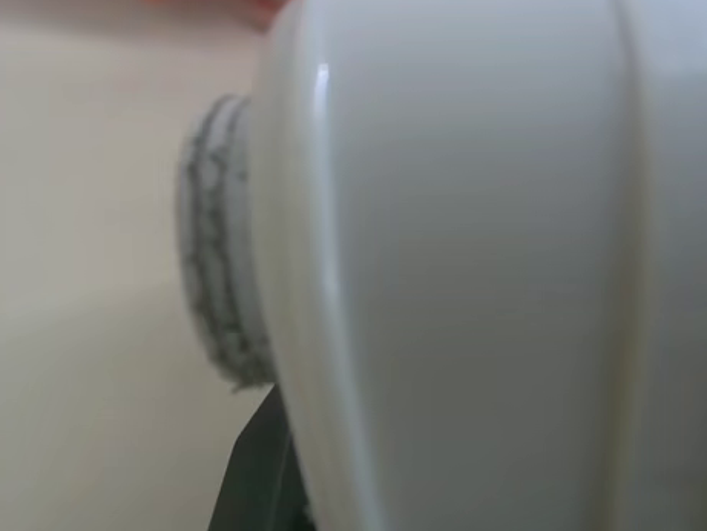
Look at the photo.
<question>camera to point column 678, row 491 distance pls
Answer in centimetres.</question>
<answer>5</answer>
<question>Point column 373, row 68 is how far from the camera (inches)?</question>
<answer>2</answer>
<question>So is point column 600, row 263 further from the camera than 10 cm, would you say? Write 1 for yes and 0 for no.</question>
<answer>0</answer>
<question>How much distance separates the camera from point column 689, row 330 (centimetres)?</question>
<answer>5</answer>
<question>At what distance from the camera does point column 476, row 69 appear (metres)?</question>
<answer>0.05</answer>
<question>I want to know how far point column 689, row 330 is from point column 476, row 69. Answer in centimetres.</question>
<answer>3</answer>
